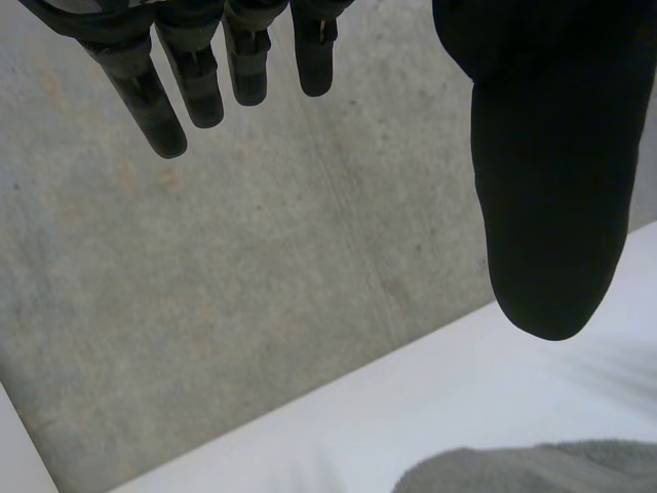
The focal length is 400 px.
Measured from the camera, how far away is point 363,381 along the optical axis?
2.111 feet

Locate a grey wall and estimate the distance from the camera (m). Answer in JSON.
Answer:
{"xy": [257, 289], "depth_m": 0.653}

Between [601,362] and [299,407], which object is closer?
[601,362]

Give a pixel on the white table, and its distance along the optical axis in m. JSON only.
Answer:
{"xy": [412, 410], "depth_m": 0.528}

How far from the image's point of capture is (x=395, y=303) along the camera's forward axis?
0.711 metres

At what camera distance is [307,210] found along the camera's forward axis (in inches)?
26.24

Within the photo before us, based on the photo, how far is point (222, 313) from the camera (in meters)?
0.641

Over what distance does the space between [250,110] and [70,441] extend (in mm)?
573

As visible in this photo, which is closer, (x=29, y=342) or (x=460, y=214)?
(x=29, y=342)

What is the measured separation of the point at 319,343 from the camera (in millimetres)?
681

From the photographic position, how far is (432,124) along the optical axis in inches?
28.03

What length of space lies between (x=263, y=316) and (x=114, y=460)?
0.312 m

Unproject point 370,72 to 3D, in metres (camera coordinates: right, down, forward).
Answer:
(0.069, -0.301, 0.680)

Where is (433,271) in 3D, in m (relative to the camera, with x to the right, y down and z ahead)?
(0.188, 0.039, 0.726)

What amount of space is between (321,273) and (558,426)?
392mm

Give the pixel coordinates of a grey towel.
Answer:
[534,466]

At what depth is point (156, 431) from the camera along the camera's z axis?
62.5 centimetres

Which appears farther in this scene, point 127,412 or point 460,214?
point 460,214

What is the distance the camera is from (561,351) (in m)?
0.524

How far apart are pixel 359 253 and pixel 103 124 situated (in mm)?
441
